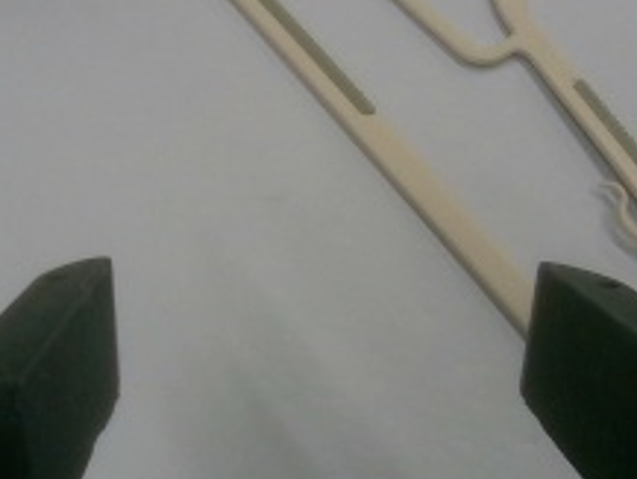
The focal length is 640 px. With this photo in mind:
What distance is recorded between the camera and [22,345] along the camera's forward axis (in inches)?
2.78

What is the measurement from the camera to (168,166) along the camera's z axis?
201mm

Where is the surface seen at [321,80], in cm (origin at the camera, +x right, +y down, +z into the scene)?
(0.1, -5.5, 22.5)

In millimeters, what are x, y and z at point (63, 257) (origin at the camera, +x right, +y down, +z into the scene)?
(-75, 5, 181)

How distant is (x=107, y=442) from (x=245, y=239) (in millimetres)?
70

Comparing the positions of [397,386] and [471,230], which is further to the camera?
[471,230]

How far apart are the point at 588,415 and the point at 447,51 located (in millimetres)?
183

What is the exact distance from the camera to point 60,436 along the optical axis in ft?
0.241

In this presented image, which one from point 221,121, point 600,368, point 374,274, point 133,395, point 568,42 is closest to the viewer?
point 600,368

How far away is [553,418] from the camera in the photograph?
0.092 meters

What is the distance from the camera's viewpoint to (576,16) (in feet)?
0.861

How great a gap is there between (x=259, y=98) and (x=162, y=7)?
2.20 inches

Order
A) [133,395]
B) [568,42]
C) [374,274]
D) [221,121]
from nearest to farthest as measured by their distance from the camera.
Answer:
[133,395] < [374,274] < [221,121] < [568,42]

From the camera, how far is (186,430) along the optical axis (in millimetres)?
162

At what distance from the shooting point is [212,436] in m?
0.163

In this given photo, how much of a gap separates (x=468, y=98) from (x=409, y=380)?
108 millimetres

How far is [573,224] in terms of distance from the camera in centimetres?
21.1

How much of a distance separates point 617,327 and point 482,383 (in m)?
0.102

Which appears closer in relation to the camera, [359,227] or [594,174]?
[359,227]

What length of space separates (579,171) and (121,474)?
17.3 centimetres

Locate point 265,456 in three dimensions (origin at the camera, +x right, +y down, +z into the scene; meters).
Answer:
(-0.014, 0.056, 0.162)

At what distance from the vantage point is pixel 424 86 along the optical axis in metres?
0.233

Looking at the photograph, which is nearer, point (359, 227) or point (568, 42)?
point (359, 227)
